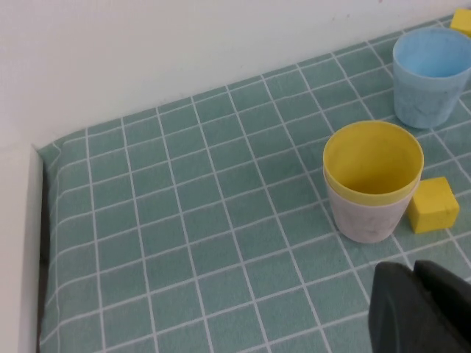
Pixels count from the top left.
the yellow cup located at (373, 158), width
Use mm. about 77 mm
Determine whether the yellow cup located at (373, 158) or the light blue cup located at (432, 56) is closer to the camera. the yellow cup
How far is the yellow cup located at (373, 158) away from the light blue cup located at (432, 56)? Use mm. about 161 mm
